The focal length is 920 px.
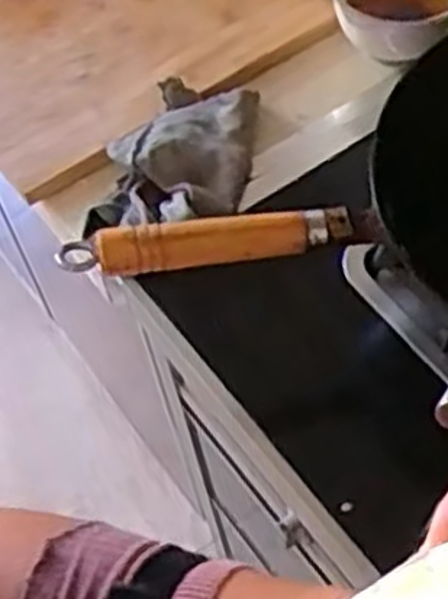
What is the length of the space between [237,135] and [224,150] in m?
0.027

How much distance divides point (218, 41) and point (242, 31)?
0.027m

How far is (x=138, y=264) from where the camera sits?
596mm

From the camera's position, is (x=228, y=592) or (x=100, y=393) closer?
(x=228, y=592)

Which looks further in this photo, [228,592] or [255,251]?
[255,251]

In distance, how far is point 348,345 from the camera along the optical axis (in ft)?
2.609

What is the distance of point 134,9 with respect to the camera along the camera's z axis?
2.991 feet

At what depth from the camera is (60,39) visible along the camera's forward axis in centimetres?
91.2

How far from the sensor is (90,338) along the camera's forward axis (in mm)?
1830

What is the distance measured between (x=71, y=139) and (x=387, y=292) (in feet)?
1.002

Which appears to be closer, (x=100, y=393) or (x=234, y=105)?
(x=234, y=105)

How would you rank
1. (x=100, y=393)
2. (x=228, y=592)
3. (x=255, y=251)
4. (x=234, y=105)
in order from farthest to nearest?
1. (x=100, y=393)
2. (x=234, y=105)
3. (x=255, y=251)
4. (x=228, y=592)

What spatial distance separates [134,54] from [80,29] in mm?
72

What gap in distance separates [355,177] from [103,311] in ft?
3.487

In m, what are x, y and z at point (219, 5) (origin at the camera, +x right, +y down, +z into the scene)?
(-0.003, -0.269, 0.904)

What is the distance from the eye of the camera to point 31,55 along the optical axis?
0.898 m

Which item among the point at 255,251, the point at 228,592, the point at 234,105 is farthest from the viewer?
the point at 234,105

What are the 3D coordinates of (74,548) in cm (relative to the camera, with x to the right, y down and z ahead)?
(-6.4, 10.6, 38.4)

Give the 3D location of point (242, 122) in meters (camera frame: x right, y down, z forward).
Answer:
(0.017, -0.151, 0.830)

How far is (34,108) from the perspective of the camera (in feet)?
2.837

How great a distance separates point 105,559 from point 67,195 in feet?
1.648

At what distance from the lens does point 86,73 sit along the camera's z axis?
88.0 centimetres

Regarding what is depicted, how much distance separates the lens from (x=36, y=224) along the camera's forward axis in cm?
177.9
